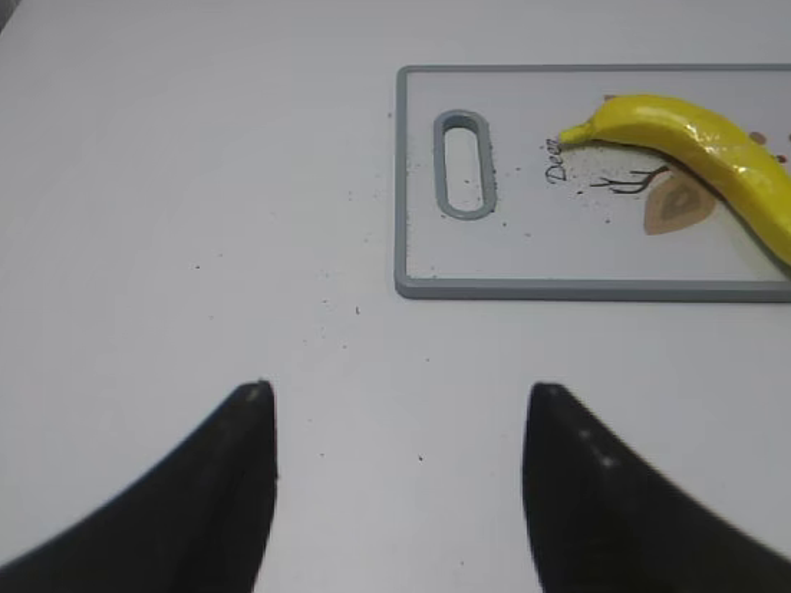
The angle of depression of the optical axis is 54°.
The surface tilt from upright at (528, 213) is 90°.
